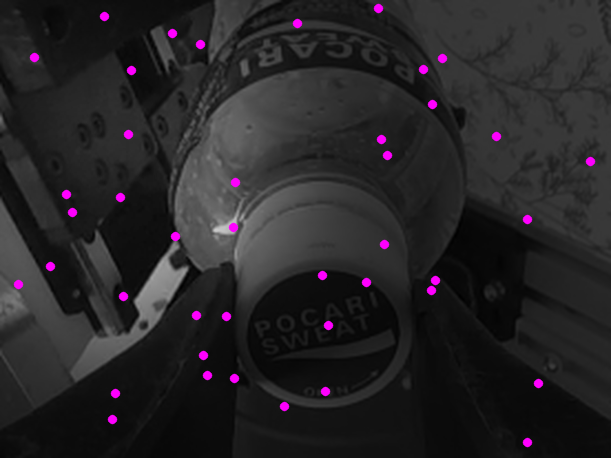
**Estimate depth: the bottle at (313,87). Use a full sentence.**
Looking through the camera, the bottle at (313,87) is about 6.7 inches away.

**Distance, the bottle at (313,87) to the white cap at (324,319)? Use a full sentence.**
The estimated distance from the white cap at (324,319) to the bottle at (313,87) is 2.1 inches.

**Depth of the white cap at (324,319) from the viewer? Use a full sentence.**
The depth at the white cap at (324,319) is 5.4 inches.

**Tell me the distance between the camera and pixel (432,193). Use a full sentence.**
Along the camera's viewing axis, pixel (432,193) is 6.9 inches out.

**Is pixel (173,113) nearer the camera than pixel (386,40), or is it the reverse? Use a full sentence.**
Between pixel (173,113) and pixel (386,40), the one more in the foreground is pixel (386,40).

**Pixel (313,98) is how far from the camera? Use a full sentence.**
Pixel (313,98) sits 6.7 inches from the camera.

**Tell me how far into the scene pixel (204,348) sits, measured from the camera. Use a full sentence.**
Judging by eye, pixel (204,348) is 4.3 inches from the camera.

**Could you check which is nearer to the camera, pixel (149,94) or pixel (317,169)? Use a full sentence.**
When pixel (149,94) and pixel (317,169) are compared by distance to the camera, the closer is pixel (317,169).

